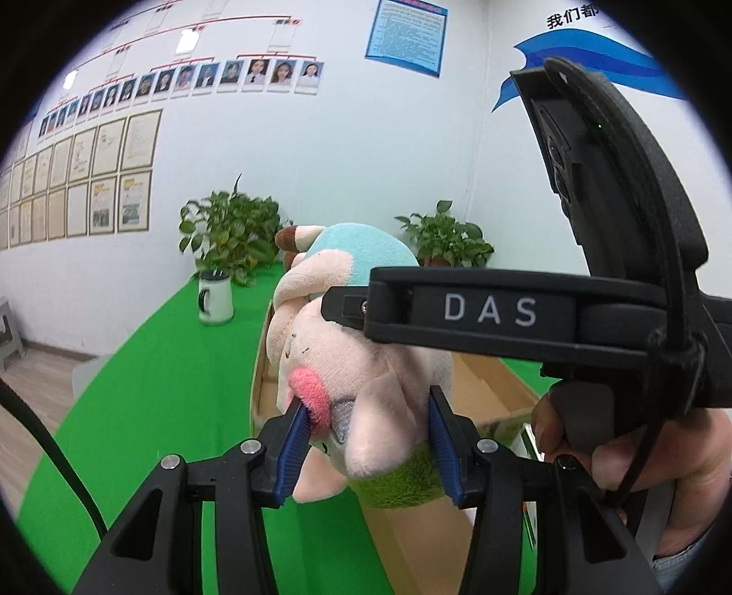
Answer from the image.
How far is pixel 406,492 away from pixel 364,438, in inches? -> That's roughly 2 in.
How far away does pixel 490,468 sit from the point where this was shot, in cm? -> 6 cm, roughly.
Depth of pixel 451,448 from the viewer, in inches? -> It's 3 in away.
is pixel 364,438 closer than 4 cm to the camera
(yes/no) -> No
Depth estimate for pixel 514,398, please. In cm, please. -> It's 45 cm away.
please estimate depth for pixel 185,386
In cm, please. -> Around 37 cm.
